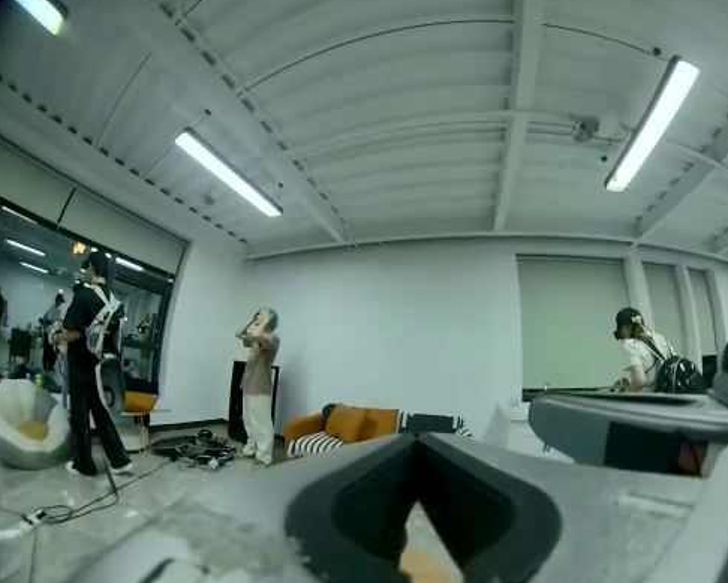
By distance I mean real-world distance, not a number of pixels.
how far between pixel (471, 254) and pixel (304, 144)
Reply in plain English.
Roughly 1.94 meters in a straight line.
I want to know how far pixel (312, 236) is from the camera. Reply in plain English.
I'd estimate 3.13 meters.
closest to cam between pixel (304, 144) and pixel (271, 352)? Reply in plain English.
Pixel (304, 144), it seems.
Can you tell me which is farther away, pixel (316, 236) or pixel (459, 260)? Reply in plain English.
Pixel (316, 236), by depth.
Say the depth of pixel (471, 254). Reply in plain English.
Around 2.32 meters.
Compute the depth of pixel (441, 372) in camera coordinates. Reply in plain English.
2.07 meters, roughly.
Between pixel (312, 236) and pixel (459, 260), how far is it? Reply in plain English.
roughly 1.95 meters
